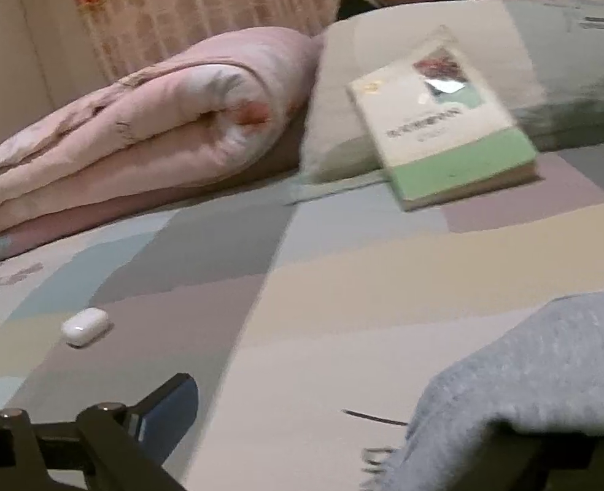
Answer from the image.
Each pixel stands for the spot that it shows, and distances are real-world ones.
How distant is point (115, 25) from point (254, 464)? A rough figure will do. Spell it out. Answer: two hundred fifty-two centimetres
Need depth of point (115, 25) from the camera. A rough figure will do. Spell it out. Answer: two hundred thirteen centimetres
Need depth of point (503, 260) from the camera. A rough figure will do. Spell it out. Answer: thirty-three centimetres
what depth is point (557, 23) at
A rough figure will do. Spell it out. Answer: fifty-two centimetres
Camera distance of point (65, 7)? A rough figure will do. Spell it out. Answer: two hundred eleven centimetres
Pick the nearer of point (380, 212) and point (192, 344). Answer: point (192, 344)
